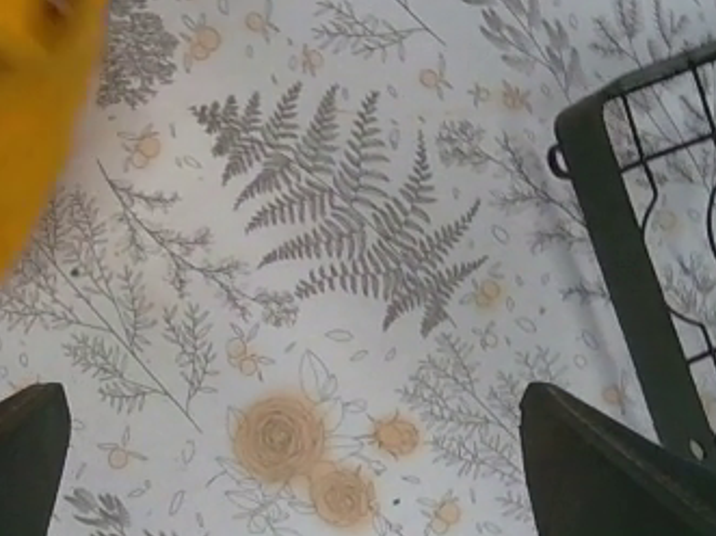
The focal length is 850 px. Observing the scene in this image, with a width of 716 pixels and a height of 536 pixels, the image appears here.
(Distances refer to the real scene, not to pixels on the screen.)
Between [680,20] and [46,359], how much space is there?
0.35 metres

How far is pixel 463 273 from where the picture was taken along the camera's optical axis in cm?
41.5

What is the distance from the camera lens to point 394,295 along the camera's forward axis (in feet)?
1.35

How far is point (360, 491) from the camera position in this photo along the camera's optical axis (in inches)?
15.95

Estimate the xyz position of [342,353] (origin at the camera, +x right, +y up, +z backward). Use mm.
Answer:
(-8, -41, -408)

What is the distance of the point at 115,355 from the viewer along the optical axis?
0.40 metres

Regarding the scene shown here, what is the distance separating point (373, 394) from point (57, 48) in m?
0.21

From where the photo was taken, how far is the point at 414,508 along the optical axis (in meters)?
0.41

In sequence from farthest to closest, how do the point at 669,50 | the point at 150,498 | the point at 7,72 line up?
the point at 669,50
the point at 150,498
the point at 7,72

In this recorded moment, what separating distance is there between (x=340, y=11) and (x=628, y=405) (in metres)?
0.24

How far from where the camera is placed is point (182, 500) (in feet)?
1.30

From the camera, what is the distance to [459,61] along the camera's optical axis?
42.1 cm

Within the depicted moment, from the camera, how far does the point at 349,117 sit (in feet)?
1.36

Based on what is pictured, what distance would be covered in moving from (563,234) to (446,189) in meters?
0.06

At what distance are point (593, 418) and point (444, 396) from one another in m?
0.29

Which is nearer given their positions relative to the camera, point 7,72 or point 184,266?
point 7,72

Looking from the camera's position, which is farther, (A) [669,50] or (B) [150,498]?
(A) [669,50]

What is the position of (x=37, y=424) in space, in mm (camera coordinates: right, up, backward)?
(-50, -25, -129)

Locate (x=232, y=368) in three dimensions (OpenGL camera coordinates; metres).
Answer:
(-0.060, -0.048, -0.403)

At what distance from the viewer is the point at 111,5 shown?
407 millimetres

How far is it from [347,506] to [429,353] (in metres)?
0.08

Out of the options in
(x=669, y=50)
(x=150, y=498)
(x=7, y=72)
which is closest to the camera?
(x=7, y=72)
